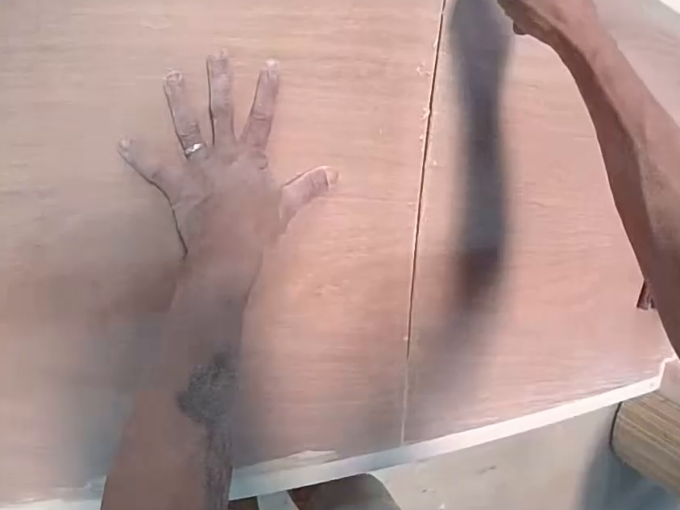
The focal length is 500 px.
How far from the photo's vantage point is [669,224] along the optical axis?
23.7 centimetres

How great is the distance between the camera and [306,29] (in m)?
0.397

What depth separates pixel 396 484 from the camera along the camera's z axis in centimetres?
132.2

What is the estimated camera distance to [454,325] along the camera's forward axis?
0.499m

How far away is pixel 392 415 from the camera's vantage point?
490mm

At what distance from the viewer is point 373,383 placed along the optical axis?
0.474 meters

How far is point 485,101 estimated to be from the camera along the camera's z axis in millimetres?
459

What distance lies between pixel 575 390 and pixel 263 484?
0.420m

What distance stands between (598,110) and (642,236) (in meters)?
0.094

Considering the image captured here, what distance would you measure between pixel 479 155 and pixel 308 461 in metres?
0.348

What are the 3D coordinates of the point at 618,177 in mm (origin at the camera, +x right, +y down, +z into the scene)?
(177, -56, 283)

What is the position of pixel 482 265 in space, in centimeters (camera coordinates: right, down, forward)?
(14.7, 1.0, 49.7)

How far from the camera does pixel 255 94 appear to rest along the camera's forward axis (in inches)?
14.37

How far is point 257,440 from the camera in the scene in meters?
0.434

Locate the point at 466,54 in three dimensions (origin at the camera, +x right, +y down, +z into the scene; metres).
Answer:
(0.111, -0.195, 0.436)
